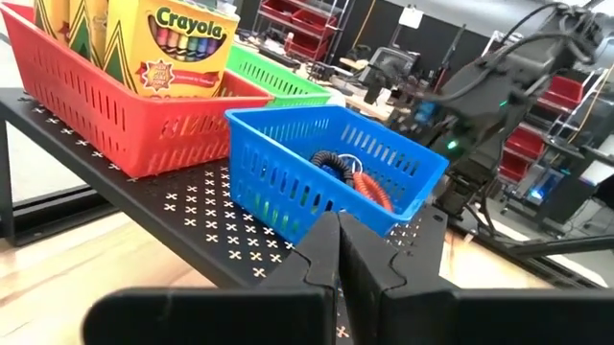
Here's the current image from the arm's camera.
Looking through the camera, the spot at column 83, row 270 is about 26.9cm away.
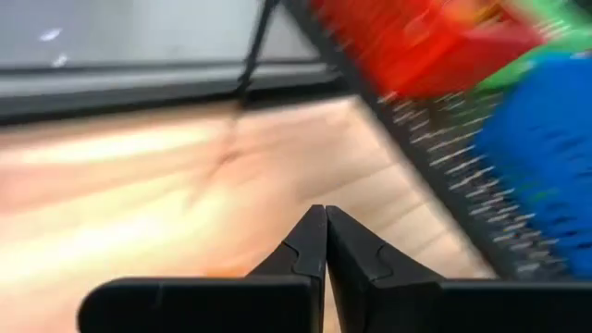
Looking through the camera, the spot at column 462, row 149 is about 17.9cm away.
